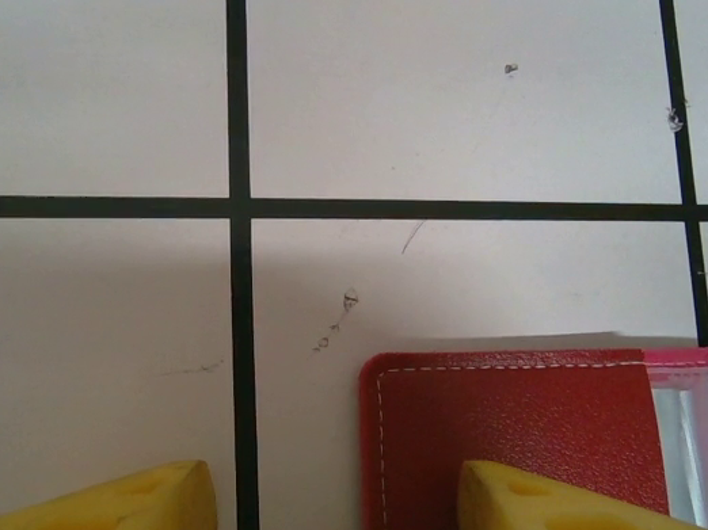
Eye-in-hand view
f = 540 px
need to line up on the red cover near (567, 416), how much each way

4.5 cm right / 0.5 cm up

How much approach distance remains between the fingertips and the red cover near (567, 416)?

~1.3 cm

